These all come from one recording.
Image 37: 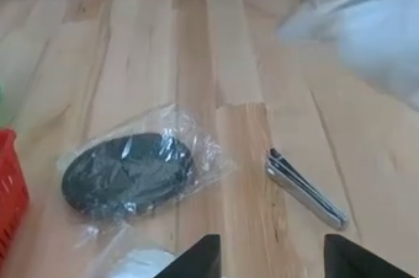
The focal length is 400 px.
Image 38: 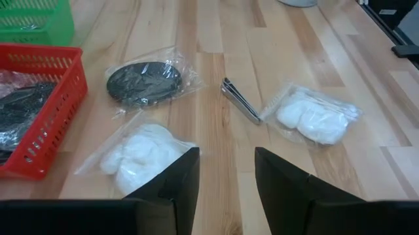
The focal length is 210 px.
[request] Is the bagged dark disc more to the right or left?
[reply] Left
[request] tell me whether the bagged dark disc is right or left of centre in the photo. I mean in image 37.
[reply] Left
